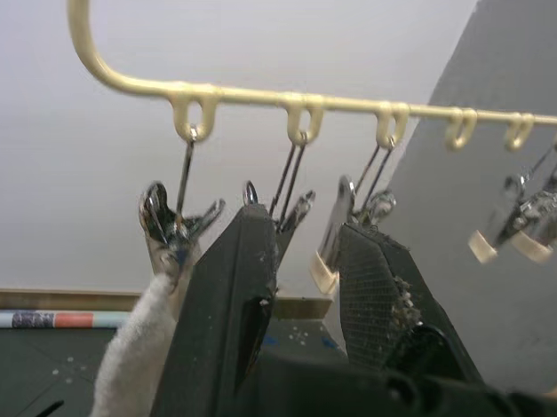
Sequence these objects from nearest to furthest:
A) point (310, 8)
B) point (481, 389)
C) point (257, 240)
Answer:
point (481, 389)
point (257, 240)
point (310, 8)

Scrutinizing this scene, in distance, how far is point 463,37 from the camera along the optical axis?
29.50 inches

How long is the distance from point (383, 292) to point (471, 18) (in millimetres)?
879

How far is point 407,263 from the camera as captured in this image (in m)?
0.079

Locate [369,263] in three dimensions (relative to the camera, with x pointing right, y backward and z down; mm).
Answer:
(21, -82, 13)

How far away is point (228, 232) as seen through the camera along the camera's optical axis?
0.081 metres

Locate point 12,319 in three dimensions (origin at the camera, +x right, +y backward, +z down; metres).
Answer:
(-0.611, -0.794, 0.257)

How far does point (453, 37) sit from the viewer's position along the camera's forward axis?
747mm

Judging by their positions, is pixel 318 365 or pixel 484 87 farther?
pixel 484 87

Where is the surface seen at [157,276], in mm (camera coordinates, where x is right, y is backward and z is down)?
(-50, -145, 28)

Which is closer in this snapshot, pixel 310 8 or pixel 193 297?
pixel 193 297

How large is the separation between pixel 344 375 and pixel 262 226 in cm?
3.9

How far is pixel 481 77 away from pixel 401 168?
0.910 ft

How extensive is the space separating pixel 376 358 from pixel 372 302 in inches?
0.46

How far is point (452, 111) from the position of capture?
0.648ft

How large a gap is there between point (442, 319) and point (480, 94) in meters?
0.800

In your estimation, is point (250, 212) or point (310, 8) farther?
point (310, 8)

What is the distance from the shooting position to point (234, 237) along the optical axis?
7.9 cm

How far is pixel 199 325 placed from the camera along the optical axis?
0.063m

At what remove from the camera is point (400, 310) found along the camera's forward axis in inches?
2.65

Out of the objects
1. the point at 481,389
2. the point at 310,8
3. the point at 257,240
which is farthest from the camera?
the point at 310,8

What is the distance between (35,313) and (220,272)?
96.7 centimetres

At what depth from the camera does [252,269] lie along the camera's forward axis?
69 millimetres
